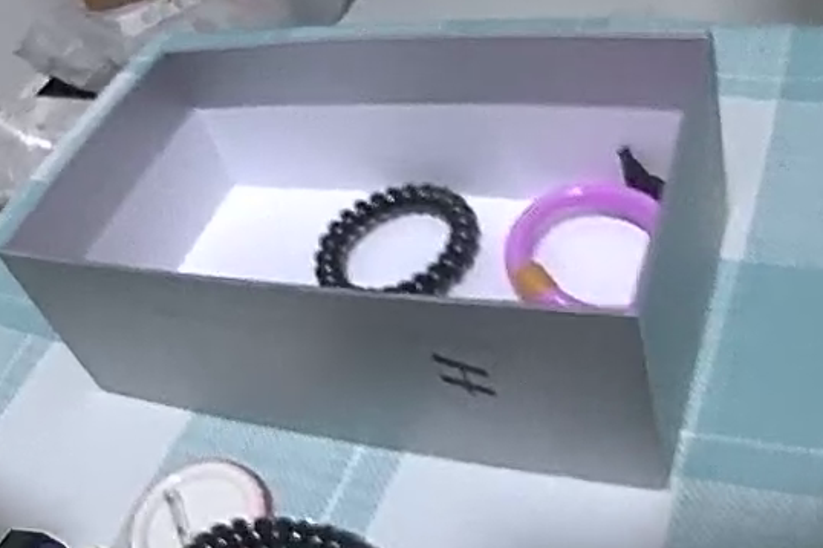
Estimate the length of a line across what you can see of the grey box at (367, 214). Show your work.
True size: about 11.6 cm
Endpoints: (335, 437), (393, 35)
Size in the image = sqrt((393 - 335)^2 + (437 - 35)^2) = 406 px
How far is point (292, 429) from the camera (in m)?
0.25
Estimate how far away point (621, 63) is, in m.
0.25
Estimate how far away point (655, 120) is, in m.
0.26
